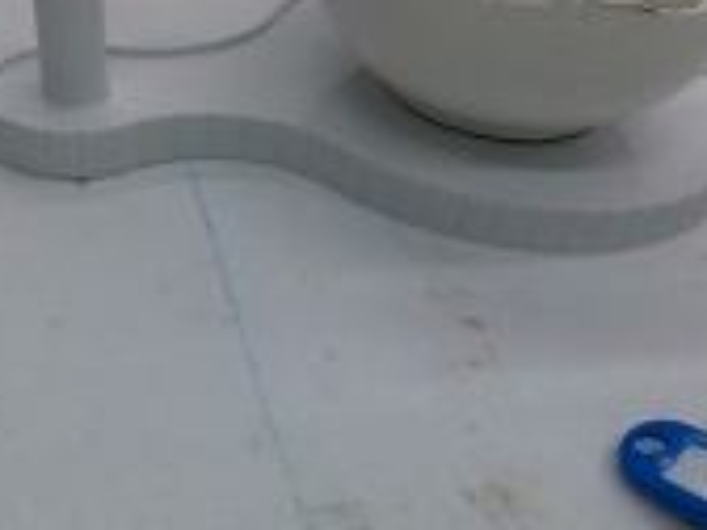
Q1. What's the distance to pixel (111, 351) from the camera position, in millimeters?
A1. 216 millimeters

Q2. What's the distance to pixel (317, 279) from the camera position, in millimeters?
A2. 246 millimeters

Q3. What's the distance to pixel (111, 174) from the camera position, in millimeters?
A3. 270 millimeters

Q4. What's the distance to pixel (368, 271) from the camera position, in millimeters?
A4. 252 millimeters

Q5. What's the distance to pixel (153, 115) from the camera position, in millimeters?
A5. 270 millimeters

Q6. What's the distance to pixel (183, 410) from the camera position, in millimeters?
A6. 204 millimeters

